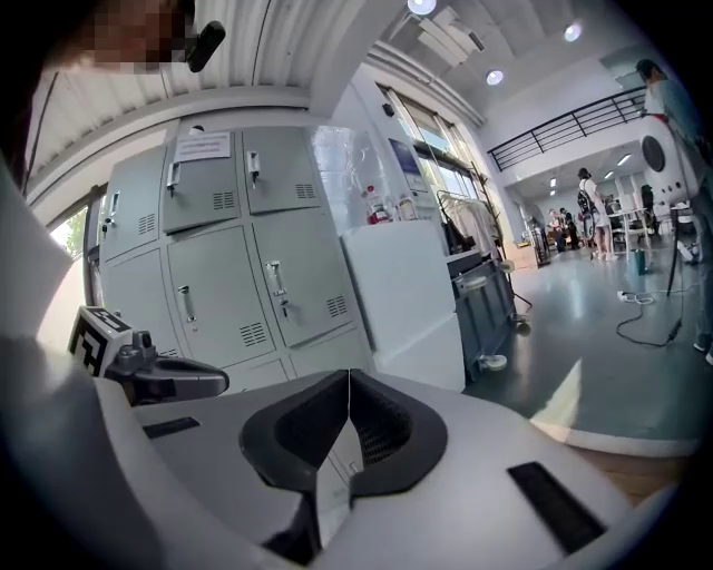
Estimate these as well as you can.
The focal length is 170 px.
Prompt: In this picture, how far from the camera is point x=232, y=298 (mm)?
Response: 447 mm

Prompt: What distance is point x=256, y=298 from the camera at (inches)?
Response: 19.0 in

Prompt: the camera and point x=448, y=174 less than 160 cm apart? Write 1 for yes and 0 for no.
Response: 0

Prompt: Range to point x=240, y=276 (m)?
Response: 0.463 m

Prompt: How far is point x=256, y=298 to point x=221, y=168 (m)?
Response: 0.487 m

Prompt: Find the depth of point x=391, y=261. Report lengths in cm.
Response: 65.9 cm

